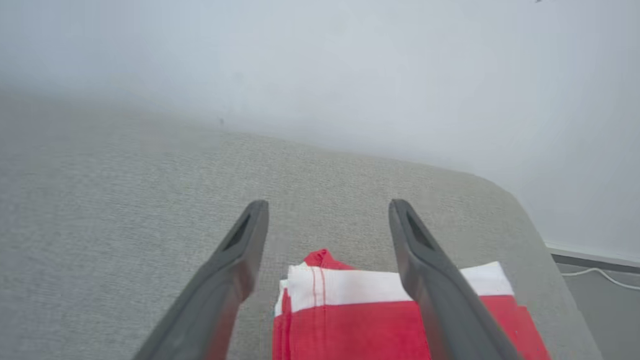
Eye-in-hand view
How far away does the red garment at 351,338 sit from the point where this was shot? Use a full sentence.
The red garment at 351,338 appears at a camera distance of 15.3 cm.
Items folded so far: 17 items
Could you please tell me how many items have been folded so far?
So far, 17 items have been folded.
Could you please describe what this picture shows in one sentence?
Two dark gripper fingers reach towards a red and white piece of cloth on a grey surface, with a pale wall behind it.
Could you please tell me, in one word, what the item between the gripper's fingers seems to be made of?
Fabric
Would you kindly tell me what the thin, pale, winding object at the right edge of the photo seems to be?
It looks like a white cable or cord.
